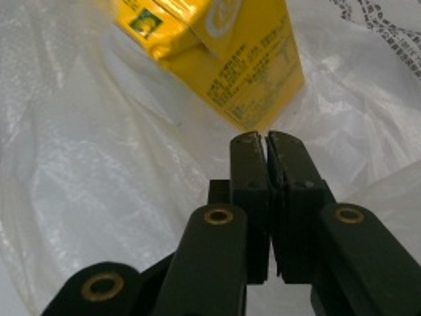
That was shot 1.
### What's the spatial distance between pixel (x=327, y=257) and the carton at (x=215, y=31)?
Roughly 6cm.

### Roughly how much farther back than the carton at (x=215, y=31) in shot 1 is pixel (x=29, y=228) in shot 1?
That's about 13cm.

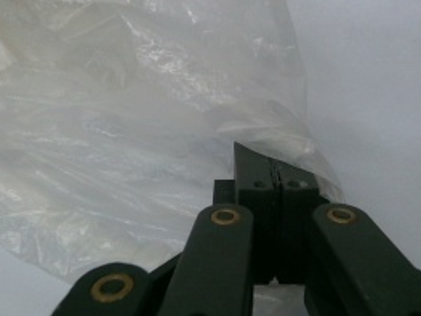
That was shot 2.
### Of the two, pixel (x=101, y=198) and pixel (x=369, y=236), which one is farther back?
Pixel (x=101, y=198) is farther.

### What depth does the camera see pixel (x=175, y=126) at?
15cm, roughly.

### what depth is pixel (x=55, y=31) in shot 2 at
17cm from the camera.

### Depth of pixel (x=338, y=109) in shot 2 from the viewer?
About 14cm from the camera.

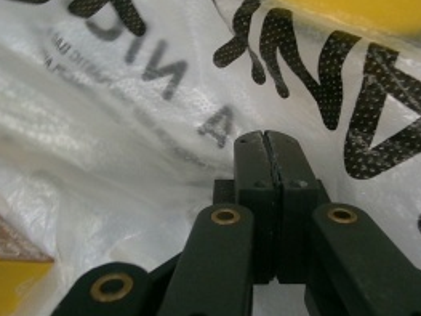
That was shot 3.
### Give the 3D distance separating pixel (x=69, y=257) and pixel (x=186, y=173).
Straight line: 4cm.

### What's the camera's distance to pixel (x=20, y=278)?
Somewhere near 10cm.

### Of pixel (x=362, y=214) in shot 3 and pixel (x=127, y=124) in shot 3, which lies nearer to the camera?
Pixel (x=362, y=214) in shot 3 is closest.

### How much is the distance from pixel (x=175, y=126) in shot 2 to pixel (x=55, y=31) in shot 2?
I get 8cm.

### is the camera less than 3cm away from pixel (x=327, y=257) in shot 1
No.

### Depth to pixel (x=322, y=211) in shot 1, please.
7cm.

